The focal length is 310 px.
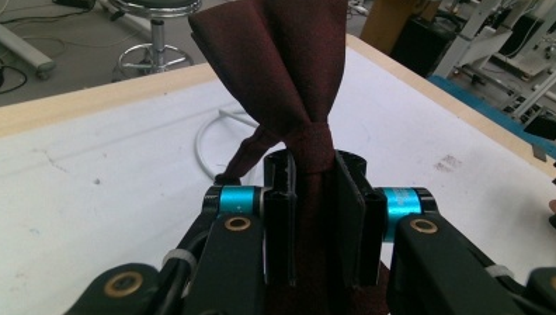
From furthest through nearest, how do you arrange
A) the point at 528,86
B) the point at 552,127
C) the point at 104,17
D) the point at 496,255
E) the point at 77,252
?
the point at 528,86 > the point at 104,17 > the point at 552,127 > the point at 496,255 > the point at 77,252

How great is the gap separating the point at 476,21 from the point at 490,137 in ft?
4.84

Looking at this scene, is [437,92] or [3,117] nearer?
[3,117]

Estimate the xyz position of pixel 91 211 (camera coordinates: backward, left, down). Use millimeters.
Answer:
(-257, 157, 46)

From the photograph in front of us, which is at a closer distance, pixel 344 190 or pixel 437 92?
pixel 344 190

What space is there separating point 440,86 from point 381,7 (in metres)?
0.79

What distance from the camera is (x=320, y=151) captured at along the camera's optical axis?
0.09m

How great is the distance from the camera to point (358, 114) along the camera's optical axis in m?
0.45

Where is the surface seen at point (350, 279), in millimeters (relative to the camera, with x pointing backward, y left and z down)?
(-80, -19, 32)

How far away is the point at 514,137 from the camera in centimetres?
55.1

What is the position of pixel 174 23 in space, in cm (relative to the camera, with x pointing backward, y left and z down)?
(-185.2, 62.3, -80.9)

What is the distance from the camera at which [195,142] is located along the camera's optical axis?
0.34m

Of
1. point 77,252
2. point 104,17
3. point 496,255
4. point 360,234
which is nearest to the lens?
point 360,234

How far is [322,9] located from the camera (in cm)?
9.2

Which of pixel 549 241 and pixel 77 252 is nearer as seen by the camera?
pixel 77 252

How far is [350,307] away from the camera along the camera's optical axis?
84 millimetres

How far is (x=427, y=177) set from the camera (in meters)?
0.39

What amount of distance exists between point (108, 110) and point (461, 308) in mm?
377

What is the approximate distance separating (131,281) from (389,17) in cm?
234.6

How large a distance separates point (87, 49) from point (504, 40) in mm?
2612

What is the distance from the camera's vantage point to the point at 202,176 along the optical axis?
309 mm

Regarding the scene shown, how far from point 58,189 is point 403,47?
7.237ft

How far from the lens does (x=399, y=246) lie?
6.9cm
